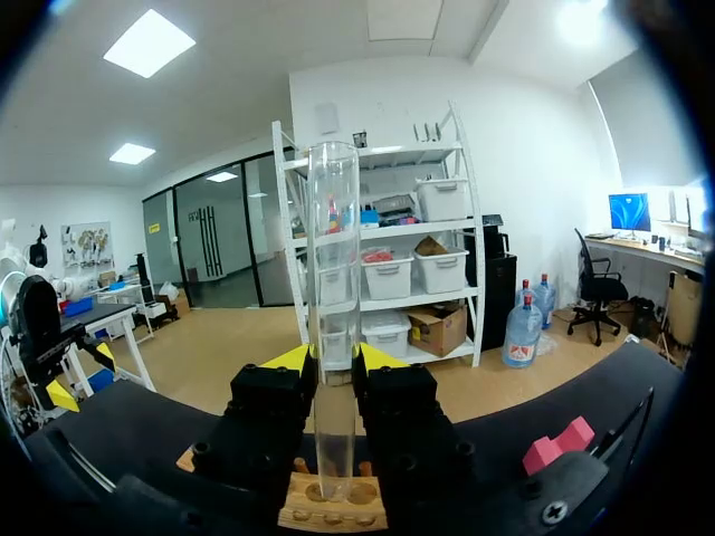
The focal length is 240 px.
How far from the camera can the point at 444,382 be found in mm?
1262

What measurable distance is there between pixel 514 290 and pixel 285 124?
3134mm

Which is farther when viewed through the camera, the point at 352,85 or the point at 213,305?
the point at 213,305

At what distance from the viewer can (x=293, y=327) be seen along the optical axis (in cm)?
257.4

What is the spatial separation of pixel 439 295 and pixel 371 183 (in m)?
0.974

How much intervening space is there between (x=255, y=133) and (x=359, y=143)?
8.188ft

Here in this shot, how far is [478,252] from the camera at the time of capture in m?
1.228

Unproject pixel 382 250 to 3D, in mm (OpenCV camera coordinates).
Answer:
(222, -51, 1282)

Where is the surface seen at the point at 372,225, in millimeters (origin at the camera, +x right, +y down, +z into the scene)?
(174, -200, 1329)

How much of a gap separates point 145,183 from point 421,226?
540.0 cm

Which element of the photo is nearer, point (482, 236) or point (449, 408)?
point (449, 408)

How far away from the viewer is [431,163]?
5.357 ft

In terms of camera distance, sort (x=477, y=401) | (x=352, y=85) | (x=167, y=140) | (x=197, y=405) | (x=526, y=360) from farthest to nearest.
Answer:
(x=167, y=140), (x=352, y=85), (x=197, y=405), (x=526, y=360), (x=477, y=401)

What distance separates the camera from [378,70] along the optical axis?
1550 millimetres

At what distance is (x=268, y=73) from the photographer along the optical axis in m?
1.655

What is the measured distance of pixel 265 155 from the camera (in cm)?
314.2

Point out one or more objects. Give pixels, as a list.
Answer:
- clear test tube (334, 300)
- wooden rack (362, 516)

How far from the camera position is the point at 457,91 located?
148.6 cm
